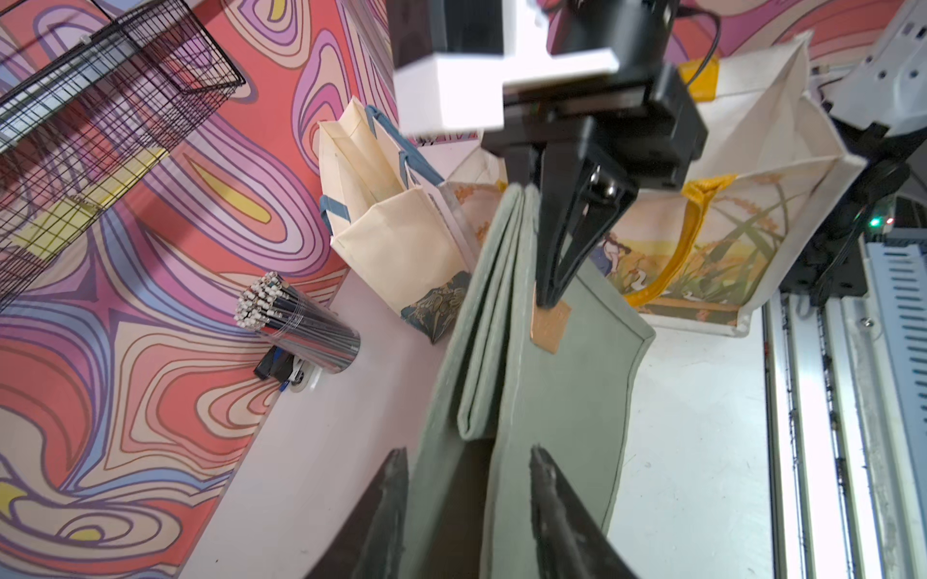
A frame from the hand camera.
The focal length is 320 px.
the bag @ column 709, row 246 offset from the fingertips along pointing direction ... 0.231 metres
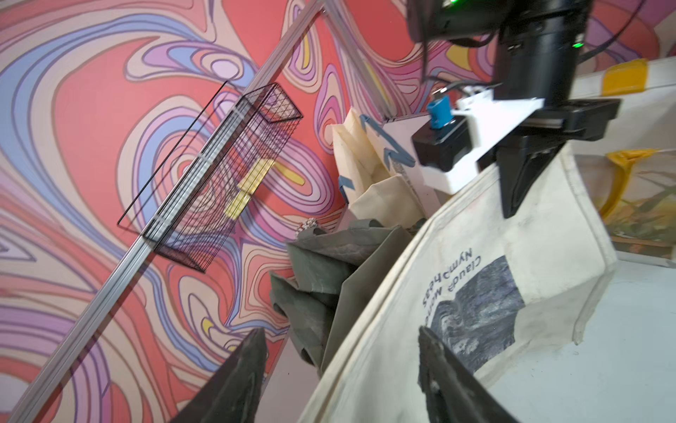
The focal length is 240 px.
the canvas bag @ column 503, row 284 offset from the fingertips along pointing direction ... 0.129 metres
